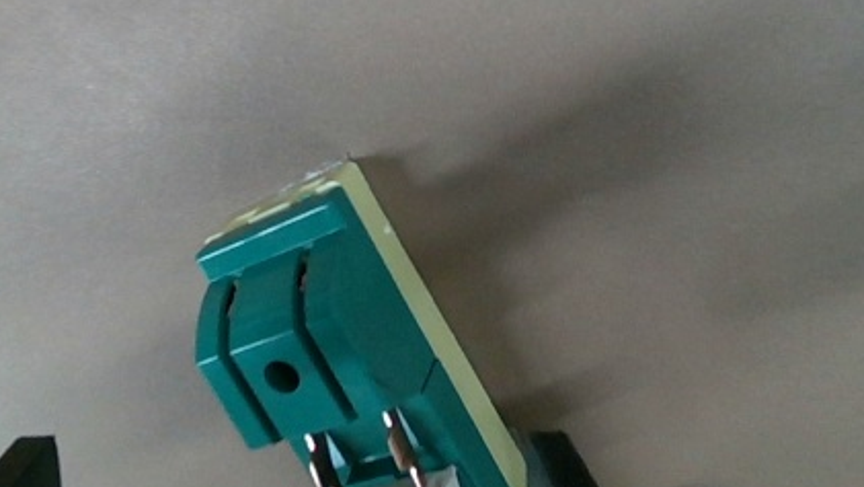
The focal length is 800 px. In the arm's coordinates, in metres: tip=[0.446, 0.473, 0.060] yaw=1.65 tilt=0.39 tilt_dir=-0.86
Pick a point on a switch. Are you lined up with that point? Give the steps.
Switch: pixel (356, 383)
Spot straight below the gripper: (320, 405)
Error right in the picture ≈ 0.008 m
Error up in the picture ≈ 0.007 m
Picture right, in the arm's axes = (cos(yaw), sin(yaw)) = (cos(1.65), sin(1.65)) = (-0.079, 0.997)
Picture up, in the arm's axes = (-sin(yaw), cos(yaw)) = (-0.997, -0.079)
Move = error right × picture right + error up × picture up = 0.008 × (-0.079, 0.997) + 0.007 × (-0.997, -0.079) = (-0.008, 0.007) m
Target = tip + move = (0.446, 0.473) + (-0.008, 0.007) = (0.438, 0.480) m
Length of the move = √((-0.008)² + 0.007²) = 0.011 m
Lined up (within 0.02 m)? 0.011 < 0.02, so yes
